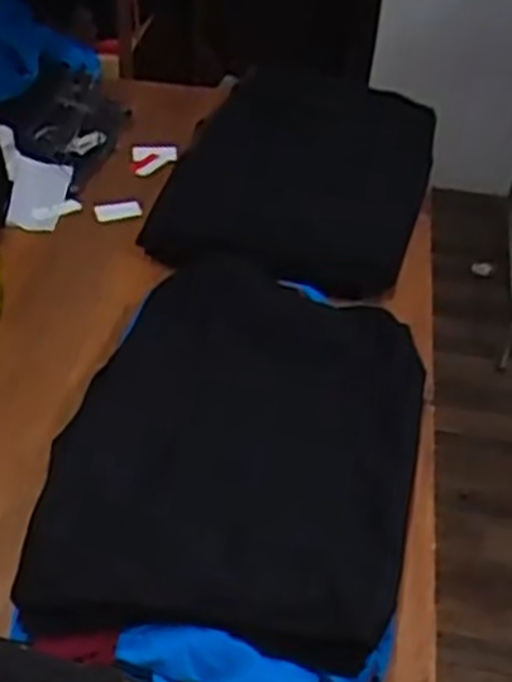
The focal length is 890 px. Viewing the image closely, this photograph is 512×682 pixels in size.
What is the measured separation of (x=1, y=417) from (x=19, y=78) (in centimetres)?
62.2

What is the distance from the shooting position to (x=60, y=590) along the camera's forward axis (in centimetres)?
75.5

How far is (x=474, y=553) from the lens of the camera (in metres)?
1.91

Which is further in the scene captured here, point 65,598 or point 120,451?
point 120,451

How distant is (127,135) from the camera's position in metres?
1.46

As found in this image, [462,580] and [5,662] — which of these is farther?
[462,580]

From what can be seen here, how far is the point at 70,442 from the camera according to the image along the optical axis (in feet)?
2.92

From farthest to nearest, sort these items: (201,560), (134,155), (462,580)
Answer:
1. (462,580)
2. (134,155)
3. (201,560)

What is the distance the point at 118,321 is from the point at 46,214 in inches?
10.24

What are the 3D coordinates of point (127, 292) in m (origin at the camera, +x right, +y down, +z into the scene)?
(-0.175, -0.065, 1.211)

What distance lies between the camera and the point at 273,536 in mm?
874

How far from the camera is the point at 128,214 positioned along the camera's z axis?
1354 mm

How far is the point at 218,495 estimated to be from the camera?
89.3 cm

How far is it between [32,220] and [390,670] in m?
0.83

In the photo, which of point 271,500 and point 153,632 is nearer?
point 153,632

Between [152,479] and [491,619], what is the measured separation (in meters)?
1.13

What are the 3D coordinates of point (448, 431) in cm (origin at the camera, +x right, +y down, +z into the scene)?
(47.0, 22.3, 220.5)

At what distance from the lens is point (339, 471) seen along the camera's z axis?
0.96 m

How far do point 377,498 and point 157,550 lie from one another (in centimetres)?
26.3

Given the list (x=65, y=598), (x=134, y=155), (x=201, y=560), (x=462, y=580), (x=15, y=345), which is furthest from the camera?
(x=462, y=580)

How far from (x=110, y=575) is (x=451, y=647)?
1116mm

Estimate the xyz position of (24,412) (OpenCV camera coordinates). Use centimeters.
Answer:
(-27.7, 8.5, 105.3)

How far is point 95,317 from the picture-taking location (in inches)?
46.29
